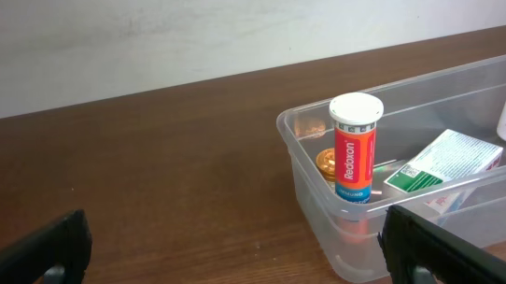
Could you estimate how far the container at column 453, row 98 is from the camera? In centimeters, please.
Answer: 31.4 centimetres
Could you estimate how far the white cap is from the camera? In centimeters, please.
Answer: 20.6 centimetres
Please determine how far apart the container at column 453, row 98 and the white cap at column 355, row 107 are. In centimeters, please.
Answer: 18.1 centimetres
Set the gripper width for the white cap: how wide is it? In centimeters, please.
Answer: 3.4 centimetres
